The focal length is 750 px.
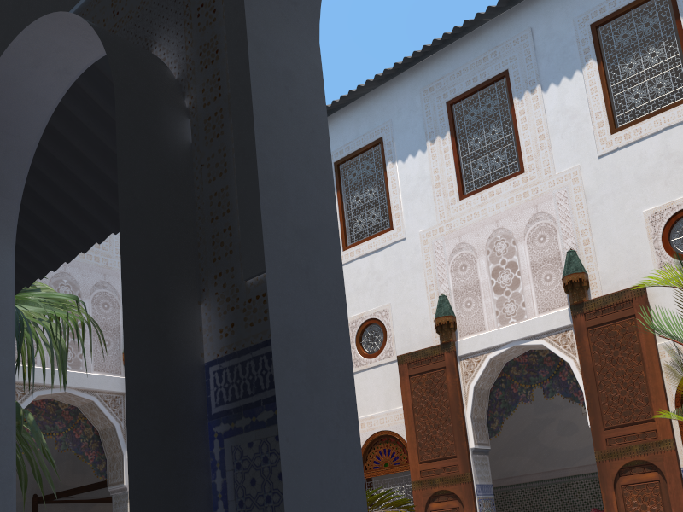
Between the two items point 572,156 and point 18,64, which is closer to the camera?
point 18,64

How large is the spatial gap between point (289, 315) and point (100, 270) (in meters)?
6.10

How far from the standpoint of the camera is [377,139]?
758cm

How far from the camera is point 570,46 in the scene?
250 inches

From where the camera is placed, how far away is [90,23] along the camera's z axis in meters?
1.39

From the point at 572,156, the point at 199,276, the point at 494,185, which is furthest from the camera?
the point at 494,185

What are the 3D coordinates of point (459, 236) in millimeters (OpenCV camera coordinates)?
(1035, -163, 6637)

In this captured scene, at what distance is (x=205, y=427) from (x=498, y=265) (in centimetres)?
535

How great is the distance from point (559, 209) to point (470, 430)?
1.92 metres

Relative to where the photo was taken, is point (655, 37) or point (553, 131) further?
point (655, 37)

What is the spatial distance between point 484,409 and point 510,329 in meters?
0.76

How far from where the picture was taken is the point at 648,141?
5700 mm

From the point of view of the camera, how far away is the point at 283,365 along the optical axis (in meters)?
0.90

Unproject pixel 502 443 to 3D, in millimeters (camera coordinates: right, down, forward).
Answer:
(1861, 2144, 8376)

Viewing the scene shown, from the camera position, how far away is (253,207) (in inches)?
47.4

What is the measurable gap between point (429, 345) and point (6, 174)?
5153mm

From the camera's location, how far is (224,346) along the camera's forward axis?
3.90ft

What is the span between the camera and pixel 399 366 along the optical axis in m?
6.60

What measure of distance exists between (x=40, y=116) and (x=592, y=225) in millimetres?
4839

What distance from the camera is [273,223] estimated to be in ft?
3.20

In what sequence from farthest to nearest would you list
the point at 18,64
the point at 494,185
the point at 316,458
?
the point at 494,185 > the point at 18,64 > the point at 316,458

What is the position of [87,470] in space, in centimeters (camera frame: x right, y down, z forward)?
(-308, 258, 885)

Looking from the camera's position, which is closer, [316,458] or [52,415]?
[316,458]
